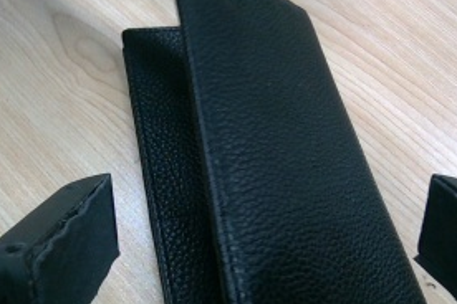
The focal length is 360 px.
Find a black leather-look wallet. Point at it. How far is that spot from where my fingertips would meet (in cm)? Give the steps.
Where the fingertips would meet: at (264, 187), depth: about 11.2 cm
Black leather-look wallet: at (292, 289), depth: about 10.3 cm
Forward = object depth - fingertip depth = 10.3 - 11.2 = -0.9 cm
Right of the fingertips: about 0.7 cm
Down from the fingertips: about 2.9 cm
Straight-line distance = sqrt(forward^2 + right^2 + down^2) = sqrt((-0.9)^2 + 0.7^2 + 2.9^2) = 3.1 cm
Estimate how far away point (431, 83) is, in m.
0.210
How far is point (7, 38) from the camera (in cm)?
16.7
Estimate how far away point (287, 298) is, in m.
0.102
